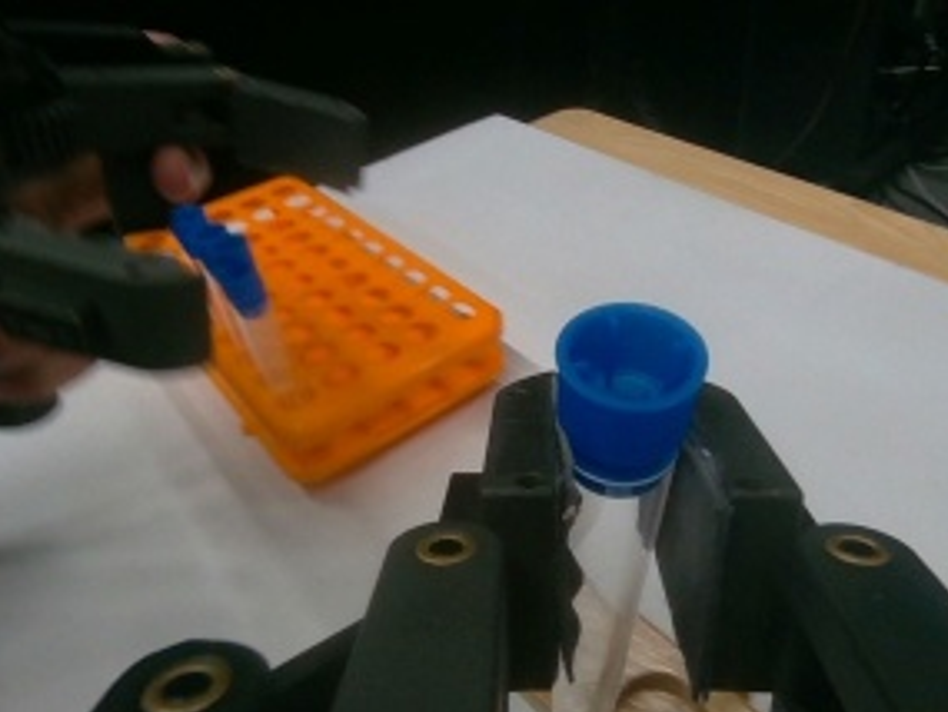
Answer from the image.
breadth of the blue cap at (633, 357) = 0.013 metres
the blue cap at (633, 357) actual length = 0.019 metres
farther from lens, the orange rack or the blue cap at (633, 357) = The orange rack
direct distance the orange rack at (384, 331)–the blue cap at (633, 357) = 0.297 metres
